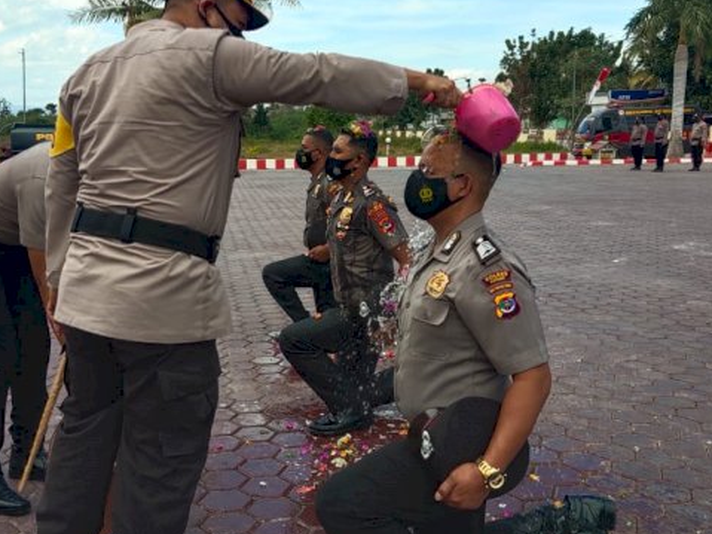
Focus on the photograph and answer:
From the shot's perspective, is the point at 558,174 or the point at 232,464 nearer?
the point at 232,464

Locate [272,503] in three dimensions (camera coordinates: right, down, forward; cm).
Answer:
(-37, 103, 347)

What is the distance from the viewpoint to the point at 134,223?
2.31 meters

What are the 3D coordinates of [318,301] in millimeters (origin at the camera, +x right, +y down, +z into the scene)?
(-254, 231, 5368)

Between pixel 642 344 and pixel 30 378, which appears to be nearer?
pixel 30 378

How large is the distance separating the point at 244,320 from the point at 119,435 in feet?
13.9

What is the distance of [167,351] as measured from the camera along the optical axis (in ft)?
7.71

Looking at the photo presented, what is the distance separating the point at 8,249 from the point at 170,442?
148cm

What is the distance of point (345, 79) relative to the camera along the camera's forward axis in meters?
2.30

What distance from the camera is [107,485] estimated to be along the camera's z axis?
8.51 ft

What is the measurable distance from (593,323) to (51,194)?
5063 mm

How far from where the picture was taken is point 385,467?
2.40 meters

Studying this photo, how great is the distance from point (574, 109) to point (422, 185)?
170ft

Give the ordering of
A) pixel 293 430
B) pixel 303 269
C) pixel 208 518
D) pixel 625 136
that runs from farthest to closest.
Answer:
pixel 625 136 → pixel 303 269 → pixel 293 430 → pixel 208 518

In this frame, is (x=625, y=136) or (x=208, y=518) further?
(x=625, y=136)

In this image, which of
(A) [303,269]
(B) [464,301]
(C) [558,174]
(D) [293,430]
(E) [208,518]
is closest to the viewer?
(B) [464,301]

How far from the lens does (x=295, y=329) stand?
4294 millimetres

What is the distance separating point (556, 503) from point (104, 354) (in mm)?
1689

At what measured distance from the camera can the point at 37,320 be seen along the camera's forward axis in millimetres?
3523

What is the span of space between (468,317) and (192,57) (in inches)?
42.8

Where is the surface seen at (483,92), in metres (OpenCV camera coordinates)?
(0.36, -0.50, 2.27)

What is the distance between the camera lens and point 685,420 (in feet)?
14.9

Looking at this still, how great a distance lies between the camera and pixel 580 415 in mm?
4611
